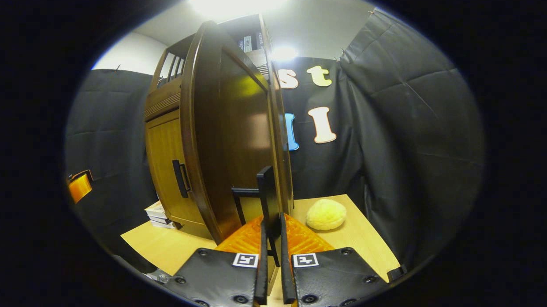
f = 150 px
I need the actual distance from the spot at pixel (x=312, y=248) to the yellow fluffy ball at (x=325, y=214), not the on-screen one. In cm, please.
47.0 centimeters
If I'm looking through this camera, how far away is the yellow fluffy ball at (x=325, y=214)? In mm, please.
465 millimeters
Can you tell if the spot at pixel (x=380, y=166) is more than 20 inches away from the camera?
yes
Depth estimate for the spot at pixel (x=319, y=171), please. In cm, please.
103.1 centimeters
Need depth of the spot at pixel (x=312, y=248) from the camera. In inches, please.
2.8 inches
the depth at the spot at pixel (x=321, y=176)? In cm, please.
103.3 centimeters
